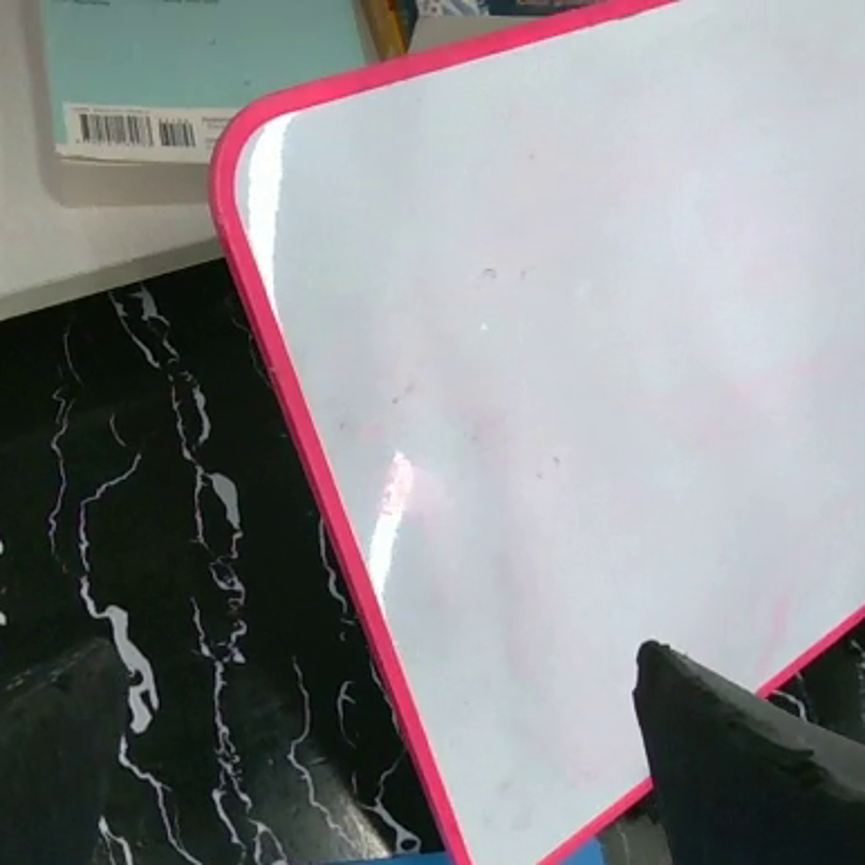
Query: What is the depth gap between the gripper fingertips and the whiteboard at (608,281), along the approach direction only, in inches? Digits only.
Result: 6.8
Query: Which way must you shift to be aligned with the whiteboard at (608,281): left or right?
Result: right
